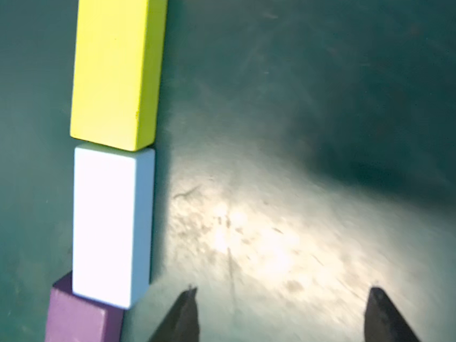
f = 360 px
Operator: Would a 0.018 m slot accommodate the light blue block at [114, 176] widthwise?
Robot: no
Operator: Can you estimate how long the light blue block at [114, 176] is, in m? Roughly is fine. Digits only.
Robot: 0.06
Operator: How far into the scene is the slanted orange-yellow block at [121, 16], counting from the camera, in m? Roughly is fine. Digits only.
Robot: 0.13
Operator: The light blue block at [114, 176] — depth, in m? Roughly is fine. Digits only.
Robot: 0.14
